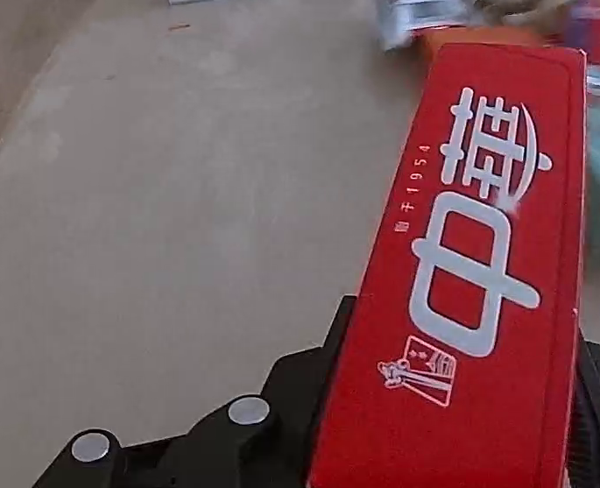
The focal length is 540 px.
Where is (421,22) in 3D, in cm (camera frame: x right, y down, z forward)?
(6.7, -12.8, 28.7)

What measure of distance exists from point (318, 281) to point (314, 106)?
11.6 cm

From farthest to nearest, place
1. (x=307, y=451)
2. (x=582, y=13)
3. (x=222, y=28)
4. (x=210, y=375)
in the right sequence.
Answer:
(x=222, y=28), (x=582, y=13), (x=210, y=375), (x=307, y=451)

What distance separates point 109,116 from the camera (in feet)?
0.981

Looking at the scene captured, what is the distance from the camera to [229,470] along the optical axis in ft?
0.234

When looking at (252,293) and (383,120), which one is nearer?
(252,293)

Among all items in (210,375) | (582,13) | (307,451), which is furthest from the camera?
(582,13)

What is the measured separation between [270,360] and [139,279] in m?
0.069

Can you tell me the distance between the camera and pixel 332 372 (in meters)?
0.086

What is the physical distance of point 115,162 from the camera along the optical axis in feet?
0.891

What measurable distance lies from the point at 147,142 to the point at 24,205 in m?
0.077

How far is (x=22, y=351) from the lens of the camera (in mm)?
202

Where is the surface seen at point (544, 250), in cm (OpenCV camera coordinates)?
(4.1, 0.2, 8.4)

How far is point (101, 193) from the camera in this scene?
0.258 m

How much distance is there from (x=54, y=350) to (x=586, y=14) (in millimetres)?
310

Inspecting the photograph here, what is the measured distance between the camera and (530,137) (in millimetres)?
97

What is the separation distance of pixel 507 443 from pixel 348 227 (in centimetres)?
16.6

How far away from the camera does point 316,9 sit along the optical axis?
1.205 feet

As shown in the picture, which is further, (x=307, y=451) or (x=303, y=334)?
(x=303, y=334)

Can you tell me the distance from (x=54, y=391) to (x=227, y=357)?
7.3cm

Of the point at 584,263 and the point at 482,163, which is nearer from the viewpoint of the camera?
the point at 482,163

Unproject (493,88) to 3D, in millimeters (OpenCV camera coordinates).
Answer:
(41, -33, 106)

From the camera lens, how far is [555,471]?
6.5 cm
